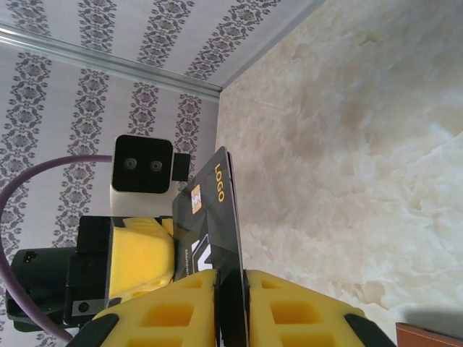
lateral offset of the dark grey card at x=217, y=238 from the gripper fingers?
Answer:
left: 0.5 centimeters
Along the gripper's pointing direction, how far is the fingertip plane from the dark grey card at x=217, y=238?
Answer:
0.9 centimeters
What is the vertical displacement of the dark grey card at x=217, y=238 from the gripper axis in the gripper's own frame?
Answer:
up: 1.1 centimeters
